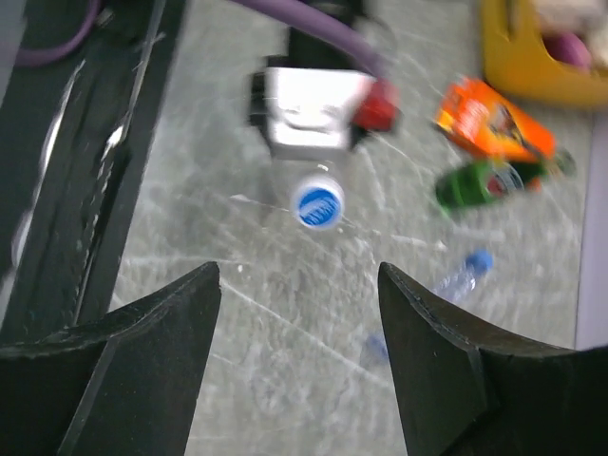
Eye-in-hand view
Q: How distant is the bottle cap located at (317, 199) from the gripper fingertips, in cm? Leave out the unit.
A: 7.6
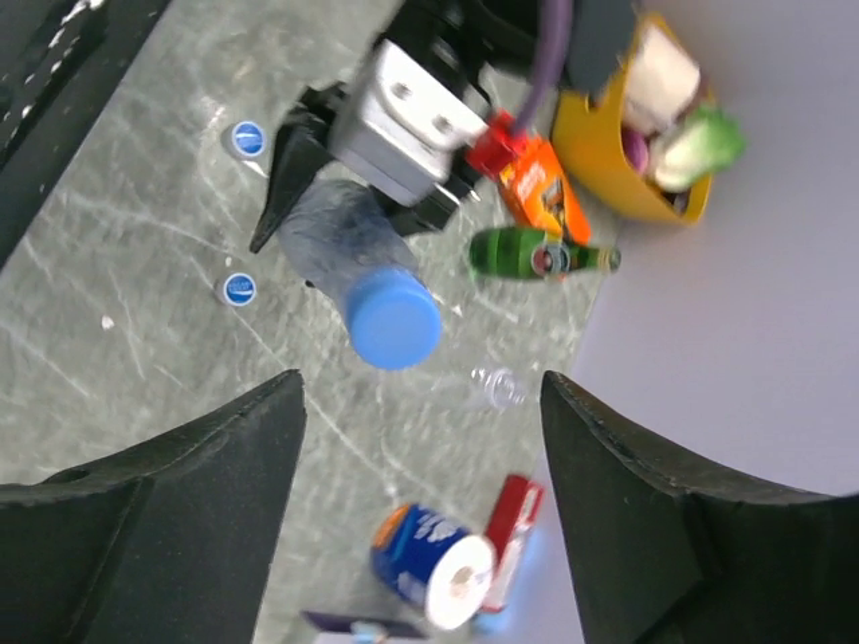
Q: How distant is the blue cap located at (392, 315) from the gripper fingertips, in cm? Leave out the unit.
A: 3.4
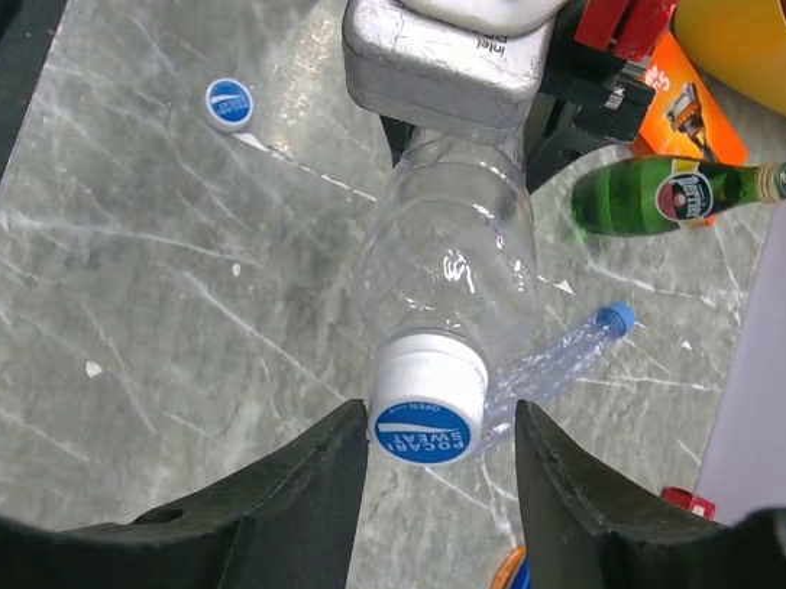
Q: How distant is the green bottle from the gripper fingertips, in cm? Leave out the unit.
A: 37.1
